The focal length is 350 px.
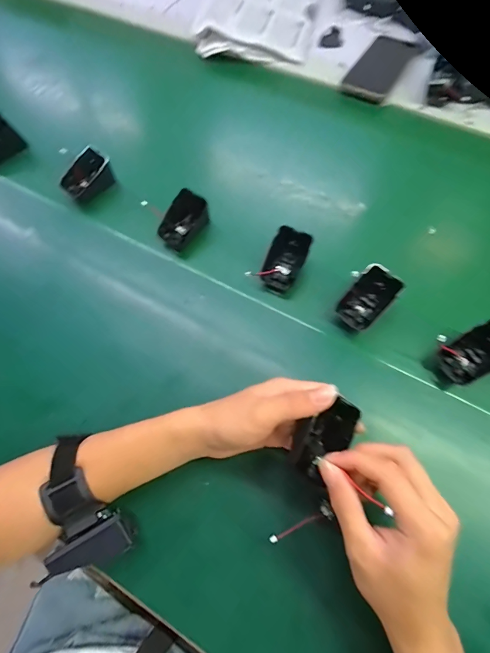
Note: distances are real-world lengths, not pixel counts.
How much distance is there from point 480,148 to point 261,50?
0.394 metres

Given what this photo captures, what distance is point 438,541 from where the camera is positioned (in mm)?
217

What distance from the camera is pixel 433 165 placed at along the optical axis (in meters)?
0.614

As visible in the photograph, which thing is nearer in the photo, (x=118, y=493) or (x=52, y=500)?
(x=52, y=500)

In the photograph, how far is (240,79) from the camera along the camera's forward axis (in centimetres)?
65.1

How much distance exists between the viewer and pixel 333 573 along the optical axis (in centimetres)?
29.5

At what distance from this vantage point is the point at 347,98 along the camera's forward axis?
58.0 centimetres

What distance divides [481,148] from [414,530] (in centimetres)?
59.8

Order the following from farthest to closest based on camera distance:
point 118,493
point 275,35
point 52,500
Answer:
point 275,35, point 118,493, point 52,500

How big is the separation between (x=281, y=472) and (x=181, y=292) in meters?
0.225

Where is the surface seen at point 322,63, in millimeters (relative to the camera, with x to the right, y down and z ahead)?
(131, -444, 592)

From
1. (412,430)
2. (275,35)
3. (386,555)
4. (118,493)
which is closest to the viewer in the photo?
(386,555)

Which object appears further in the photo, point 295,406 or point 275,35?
point 275,35

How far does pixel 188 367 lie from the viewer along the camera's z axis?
38.6 cm

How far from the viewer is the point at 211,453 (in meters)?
0.310

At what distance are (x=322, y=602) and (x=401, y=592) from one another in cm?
10.2

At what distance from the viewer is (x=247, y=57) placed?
0.592 metres

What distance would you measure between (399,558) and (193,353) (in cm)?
25.8

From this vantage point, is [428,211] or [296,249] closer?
[296,249]

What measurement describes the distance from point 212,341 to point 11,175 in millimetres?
443

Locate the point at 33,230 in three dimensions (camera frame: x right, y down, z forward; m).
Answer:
(-0.285, -0.130, 0.474)

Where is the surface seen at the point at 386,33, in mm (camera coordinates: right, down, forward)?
(250, -518, 619)

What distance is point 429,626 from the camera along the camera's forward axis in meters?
0.222
